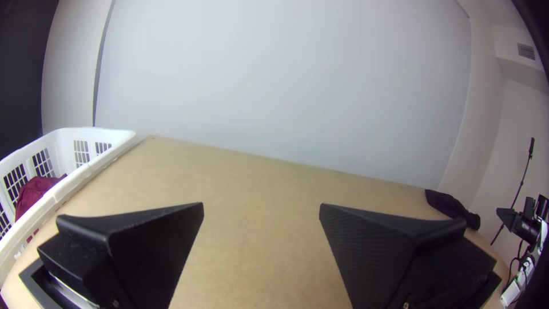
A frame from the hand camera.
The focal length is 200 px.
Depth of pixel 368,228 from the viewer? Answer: Around 0.062 meters.
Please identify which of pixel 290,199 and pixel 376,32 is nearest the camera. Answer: Pixel 290,199, it seems.
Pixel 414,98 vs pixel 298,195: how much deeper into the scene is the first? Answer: Just about 0.242 meters.
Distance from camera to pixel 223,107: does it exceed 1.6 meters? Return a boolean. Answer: false
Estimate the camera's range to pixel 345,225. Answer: I'd say 0.079 meters.
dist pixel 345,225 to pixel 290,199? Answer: Around 0.311 meters.
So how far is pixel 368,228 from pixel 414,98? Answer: Roughly 0.916 meters in a straight line.
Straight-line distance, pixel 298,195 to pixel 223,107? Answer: Close to 0.399 meters.
